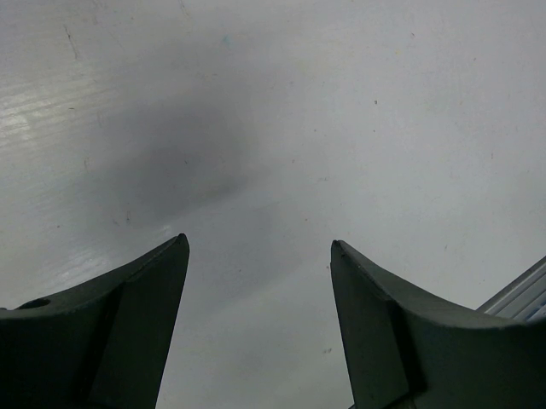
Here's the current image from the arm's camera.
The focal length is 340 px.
Does the point at (206, 170) or the point at (109, 99) sit farther from the camera? The point at (206, 170)
what is distance of the point at (171, 54) to the camera 19.9 centimetres
Tell me the distance between the camera and the point at (78, 227). 19.7 centimetres
What's the camera depth reading for the point at (158, 79)? 19.8 centimetres
Straight-line distance, the point at (121, 61) to the point at (171, 54)? 2.9 centimetres
